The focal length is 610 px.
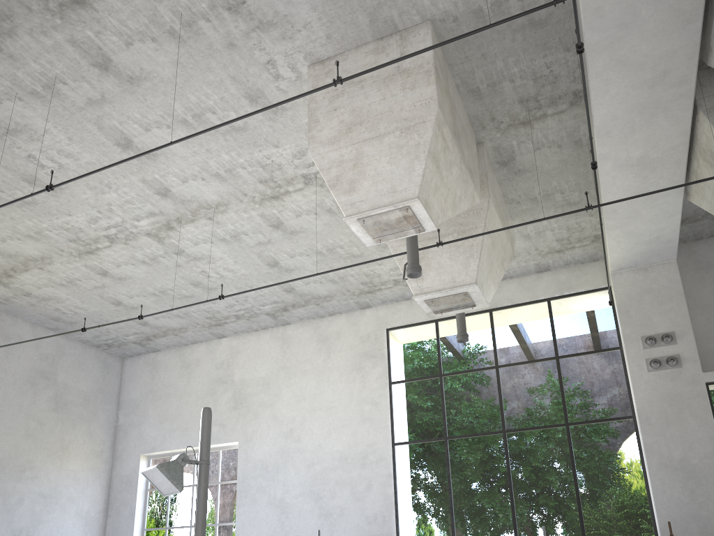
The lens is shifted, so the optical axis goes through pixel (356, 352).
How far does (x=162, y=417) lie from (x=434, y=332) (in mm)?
15097

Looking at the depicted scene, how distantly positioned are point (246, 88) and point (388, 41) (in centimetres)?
240

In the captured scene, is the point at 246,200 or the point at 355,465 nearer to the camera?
the point at 246,200

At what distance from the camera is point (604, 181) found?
1097cm

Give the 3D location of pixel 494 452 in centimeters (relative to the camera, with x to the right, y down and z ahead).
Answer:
(597, 430, 2655)

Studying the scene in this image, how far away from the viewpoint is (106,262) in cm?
1474

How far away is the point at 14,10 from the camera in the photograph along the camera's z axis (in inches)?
323

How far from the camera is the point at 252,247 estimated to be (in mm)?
14286

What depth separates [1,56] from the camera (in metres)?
8.91

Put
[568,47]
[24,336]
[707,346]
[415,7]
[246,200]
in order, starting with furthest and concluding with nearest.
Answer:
[24,336]
[707,346]
[246,200]
[568,47]
[415,7]

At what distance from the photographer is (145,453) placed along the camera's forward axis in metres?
19.5

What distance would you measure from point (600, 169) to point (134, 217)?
925cm

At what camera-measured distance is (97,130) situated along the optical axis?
34.2 ft

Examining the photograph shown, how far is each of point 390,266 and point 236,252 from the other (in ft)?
12.5

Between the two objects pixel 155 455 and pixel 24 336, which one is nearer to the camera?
pixel 24 336

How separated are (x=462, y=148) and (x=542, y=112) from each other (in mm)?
2120

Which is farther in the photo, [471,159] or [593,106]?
[471,159]

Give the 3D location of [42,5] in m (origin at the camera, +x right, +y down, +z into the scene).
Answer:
(-4.18, -4.62, 8.14)

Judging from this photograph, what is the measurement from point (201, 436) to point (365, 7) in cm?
741

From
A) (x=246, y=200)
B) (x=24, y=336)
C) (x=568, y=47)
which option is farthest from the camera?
(x=24, y=336)

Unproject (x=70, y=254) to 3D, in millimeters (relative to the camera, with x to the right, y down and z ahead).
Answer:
(-6703, -2313, 14343)

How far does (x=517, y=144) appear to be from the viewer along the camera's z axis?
1110cm

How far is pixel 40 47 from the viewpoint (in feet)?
28.8
